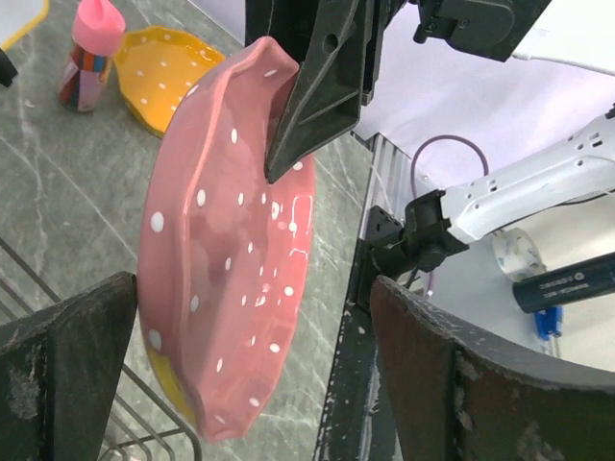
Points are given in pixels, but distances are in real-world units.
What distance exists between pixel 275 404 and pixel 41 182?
33.7 cm

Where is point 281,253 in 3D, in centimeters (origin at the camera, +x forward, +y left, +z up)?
(26.9, 1.8, -1.5)

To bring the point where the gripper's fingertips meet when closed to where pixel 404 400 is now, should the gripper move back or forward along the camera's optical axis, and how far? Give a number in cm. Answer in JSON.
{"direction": "back", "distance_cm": 3.4}

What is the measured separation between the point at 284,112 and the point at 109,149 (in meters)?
0.31

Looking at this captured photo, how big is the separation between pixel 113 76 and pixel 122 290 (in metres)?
0.46

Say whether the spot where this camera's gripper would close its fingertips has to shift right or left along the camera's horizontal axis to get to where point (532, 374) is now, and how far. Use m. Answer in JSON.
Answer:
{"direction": "right", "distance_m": 0.055}

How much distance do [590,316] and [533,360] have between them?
1.76 meters

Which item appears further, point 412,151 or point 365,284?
point 412,151

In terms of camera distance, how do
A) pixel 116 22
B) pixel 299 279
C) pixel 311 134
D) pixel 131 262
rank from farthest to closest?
1. pixel 131 262
2. pixel 116 22
3. pixel 299 279
4. pixel 311 134

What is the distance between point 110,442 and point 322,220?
0.40 meters

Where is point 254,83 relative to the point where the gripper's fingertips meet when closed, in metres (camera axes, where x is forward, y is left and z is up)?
(0.059, 0.007, 0.092)

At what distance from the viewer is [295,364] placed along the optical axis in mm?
491

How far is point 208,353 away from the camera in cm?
19.9

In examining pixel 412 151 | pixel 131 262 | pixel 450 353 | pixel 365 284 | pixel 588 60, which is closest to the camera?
pixel 450 353

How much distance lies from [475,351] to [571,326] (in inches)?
70.95

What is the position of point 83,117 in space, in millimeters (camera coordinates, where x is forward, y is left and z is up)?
(445, 253, 127)

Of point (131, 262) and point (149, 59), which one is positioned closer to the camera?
point (131, 262)

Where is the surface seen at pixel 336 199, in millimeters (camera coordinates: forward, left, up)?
(668, -45, 50)

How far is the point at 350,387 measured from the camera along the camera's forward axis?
0.53 m

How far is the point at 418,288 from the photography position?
69.4 centimetres

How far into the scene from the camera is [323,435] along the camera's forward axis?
0.47 metres

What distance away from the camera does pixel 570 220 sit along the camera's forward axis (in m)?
1.20

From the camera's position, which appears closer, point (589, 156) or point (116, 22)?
point (116, 22)

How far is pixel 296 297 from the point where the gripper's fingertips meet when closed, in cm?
13.5

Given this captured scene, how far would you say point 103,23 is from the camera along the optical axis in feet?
1.16

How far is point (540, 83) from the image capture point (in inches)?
27.47

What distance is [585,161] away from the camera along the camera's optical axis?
17.10 inches
